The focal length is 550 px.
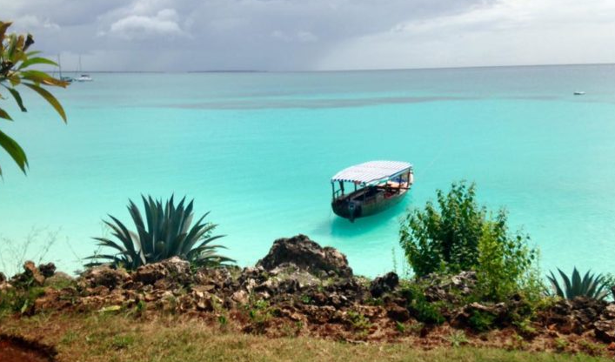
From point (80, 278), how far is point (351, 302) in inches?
141

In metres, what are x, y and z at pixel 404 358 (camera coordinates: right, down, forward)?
(0.85, 1.56, 4.87)

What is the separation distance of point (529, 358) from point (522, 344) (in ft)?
1.24

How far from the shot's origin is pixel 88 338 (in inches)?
209

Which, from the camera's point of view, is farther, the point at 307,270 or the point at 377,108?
the point at 377,108

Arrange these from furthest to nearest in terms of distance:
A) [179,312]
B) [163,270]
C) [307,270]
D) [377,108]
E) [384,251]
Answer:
[377,108]
[384,251]
[307,270]
[163,270]
[179,312]

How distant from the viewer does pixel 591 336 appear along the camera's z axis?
5425 millimetres

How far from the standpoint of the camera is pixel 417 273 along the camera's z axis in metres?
9.22

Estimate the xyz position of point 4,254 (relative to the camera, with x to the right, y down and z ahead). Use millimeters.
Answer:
(-10384, 2522, 18960)

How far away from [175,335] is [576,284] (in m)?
7.14

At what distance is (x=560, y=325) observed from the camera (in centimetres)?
567

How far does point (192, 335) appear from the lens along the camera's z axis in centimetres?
534

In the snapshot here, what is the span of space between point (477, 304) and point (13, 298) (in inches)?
202

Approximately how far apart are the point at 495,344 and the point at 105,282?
465 cm

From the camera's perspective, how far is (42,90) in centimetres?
440

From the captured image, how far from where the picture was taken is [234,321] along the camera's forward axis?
19.0ft

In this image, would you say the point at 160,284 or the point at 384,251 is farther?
the point at 384,251

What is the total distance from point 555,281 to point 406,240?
276 centimetres

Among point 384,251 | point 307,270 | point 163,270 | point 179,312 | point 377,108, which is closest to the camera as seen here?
point 179,312

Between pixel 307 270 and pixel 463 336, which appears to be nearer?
pixel 463 336

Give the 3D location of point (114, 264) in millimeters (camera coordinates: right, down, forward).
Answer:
(-2996, 1303, 8582)

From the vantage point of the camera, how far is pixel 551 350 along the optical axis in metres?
5.09

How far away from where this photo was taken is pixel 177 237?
923cm
